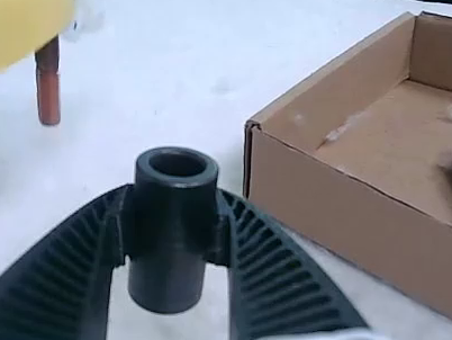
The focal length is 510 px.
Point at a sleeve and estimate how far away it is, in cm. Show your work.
Pixel: (169, 258)
Edges: (164, 146), (181, 312)
Size in pixels = sqrt((181 - 164)^2 + (312 - 146)^2) = 167 px
True size ≈ 4.3 cm
Distance from the camera = focal length * true size / size in pixels = 510 * 4.3 / 167 = 13.1 cm
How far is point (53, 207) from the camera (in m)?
0.231
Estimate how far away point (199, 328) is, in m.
0.174
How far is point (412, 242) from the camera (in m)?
0.167
